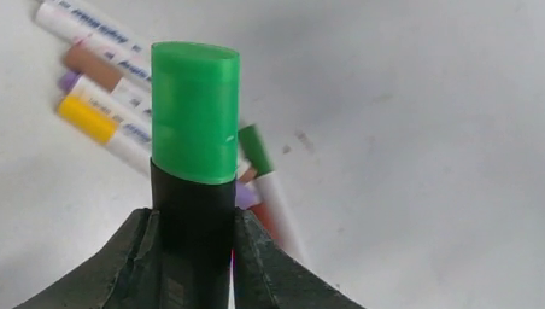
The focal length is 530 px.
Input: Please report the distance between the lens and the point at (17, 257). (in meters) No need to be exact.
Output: Approximately 0.23 m
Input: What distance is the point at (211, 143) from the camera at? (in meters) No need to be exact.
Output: Approximately 0.13 m
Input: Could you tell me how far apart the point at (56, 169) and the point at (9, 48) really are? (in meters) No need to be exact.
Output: Approximately 0.07 m
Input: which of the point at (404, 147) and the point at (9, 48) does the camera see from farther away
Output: The point at (404, 147)
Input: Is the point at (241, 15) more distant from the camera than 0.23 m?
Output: Yes
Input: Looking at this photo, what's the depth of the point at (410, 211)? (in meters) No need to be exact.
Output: Approximately 0.37 m
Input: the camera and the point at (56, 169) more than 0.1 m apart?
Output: Yes
